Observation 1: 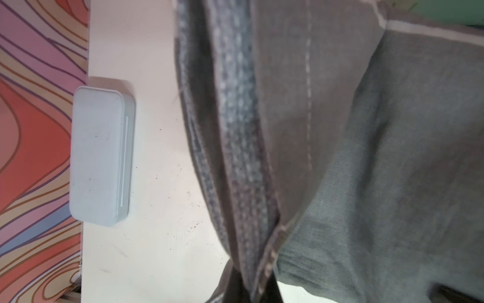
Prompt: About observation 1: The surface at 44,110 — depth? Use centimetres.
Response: The camera is 34.3 centimetres from the surface at 44,110.

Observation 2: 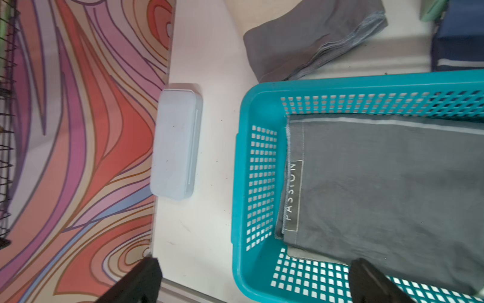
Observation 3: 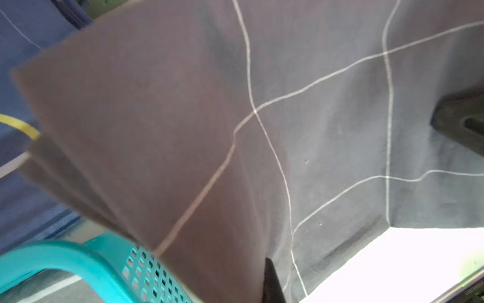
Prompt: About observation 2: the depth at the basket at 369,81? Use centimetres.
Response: The basket at 369,81 sits about 21.6 centimetres away.

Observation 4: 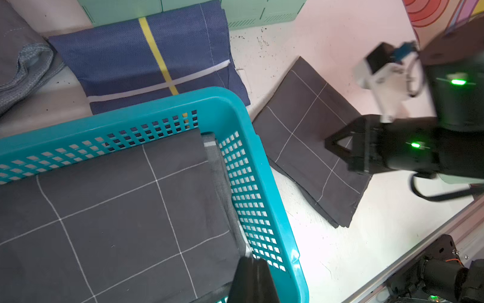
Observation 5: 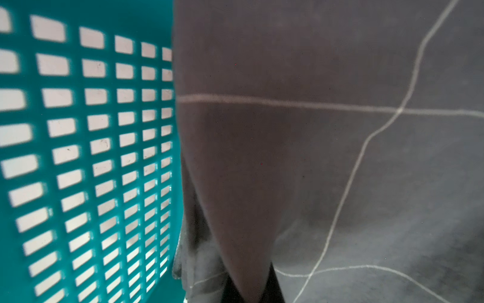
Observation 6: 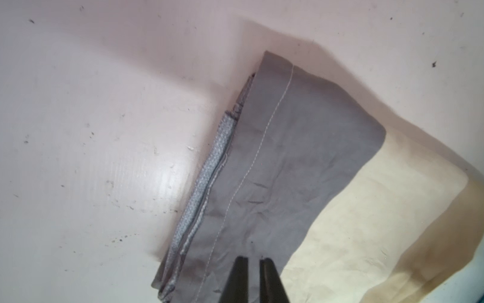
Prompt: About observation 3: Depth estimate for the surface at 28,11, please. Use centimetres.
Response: About 12.6 centimetres.

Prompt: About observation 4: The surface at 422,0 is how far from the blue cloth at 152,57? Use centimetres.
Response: About 68.3 centimetres apart.

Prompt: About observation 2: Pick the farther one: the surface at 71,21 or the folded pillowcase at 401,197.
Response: I think the surface at 71,21.

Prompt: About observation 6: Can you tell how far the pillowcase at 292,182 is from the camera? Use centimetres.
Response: It's about 15.3 centimetres away.

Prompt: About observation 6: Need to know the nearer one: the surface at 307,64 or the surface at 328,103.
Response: Closer: the surface at 328,103

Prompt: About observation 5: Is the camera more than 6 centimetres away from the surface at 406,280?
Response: Yes.

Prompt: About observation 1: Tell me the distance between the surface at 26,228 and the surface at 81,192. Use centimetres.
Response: I get 10.7 centimetres.

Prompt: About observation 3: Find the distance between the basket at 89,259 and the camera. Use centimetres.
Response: 10.3 centimetres from the camera.

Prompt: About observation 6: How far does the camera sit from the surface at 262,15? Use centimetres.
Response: The surface at 262,15 sits about 13.6 centimetres away.

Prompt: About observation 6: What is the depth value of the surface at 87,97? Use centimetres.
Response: 14.7 centimetres, roughly.

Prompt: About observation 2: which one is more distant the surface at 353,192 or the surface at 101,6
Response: The farther one is the surface at 101,6.

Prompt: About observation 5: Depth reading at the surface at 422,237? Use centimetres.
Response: That's 7.4 centimetres.

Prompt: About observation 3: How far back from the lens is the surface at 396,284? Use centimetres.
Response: Somewhere near 26.1 centimetres.

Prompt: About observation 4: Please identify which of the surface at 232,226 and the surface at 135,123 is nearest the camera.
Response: I'd say the surface at 135,123.

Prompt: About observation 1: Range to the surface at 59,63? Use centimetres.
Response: Roughly 35.1 centimetres.

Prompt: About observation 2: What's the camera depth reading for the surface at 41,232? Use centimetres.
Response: That's 32.4 centimetres.

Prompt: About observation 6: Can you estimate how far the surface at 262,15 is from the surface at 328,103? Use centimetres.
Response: It comes to 7.1 centimetres.

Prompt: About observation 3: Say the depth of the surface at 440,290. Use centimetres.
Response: The depth is 27.2 centimetres.

